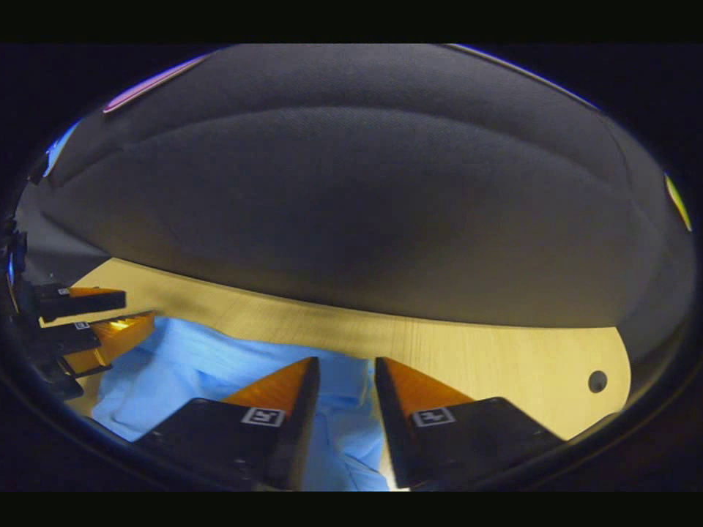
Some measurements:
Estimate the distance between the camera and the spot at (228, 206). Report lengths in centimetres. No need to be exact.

18 centimetres

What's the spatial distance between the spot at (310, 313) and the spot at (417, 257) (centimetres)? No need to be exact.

15 centimetres

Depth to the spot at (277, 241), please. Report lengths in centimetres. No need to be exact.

21 centimetres

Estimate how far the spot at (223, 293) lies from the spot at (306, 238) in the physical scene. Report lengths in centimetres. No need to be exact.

19 centimetres

